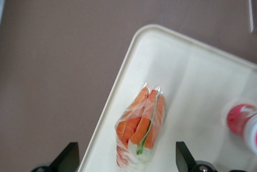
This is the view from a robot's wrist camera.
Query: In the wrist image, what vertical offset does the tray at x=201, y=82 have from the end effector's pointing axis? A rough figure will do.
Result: Approximately 46mm up.
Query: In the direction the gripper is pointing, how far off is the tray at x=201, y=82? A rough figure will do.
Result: 115mm from the fingertips.
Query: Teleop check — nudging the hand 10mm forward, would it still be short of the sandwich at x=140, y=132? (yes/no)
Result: yes
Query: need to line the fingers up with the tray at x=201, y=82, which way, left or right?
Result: Should be right.
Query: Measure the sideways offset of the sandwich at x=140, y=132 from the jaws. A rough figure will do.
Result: Probably 12mm right.
